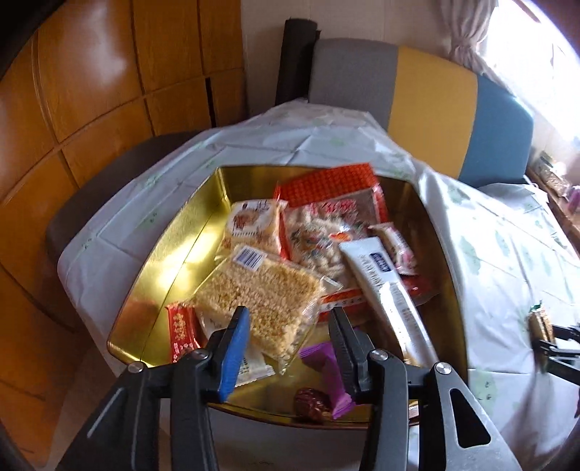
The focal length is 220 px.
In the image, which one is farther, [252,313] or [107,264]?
[107,264]

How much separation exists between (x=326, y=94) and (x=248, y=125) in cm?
47.5

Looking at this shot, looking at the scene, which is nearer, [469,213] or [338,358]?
[338,358]

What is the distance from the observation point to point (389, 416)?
1.79 inches

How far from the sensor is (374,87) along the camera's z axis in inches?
26.99

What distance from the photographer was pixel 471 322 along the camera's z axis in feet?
0.571

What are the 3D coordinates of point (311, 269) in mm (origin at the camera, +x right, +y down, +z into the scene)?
(21, 15, 204)

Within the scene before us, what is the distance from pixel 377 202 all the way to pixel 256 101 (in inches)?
52.09

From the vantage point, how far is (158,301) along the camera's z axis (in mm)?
199

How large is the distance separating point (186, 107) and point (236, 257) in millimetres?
978

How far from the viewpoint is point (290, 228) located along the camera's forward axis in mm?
248

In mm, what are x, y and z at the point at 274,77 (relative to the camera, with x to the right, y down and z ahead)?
(-81, -1042, 1021)

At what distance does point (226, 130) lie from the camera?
20.78 inches

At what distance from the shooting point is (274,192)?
1.007ft

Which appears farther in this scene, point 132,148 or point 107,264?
point 132,148

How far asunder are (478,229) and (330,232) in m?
0.281

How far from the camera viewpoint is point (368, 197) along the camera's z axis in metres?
0.256

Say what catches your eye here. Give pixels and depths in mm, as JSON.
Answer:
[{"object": "snack-filled gold tin", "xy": [174, 254], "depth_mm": 224}]
